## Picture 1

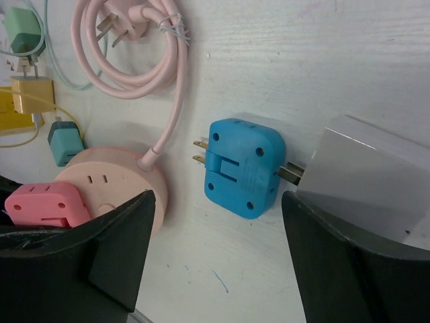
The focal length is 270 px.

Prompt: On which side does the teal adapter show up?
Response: Left.

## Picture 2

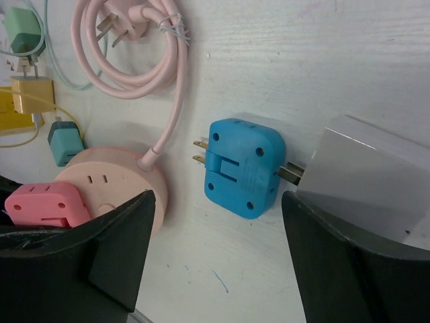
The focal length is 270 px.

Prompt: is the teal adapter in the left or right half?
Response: Left.

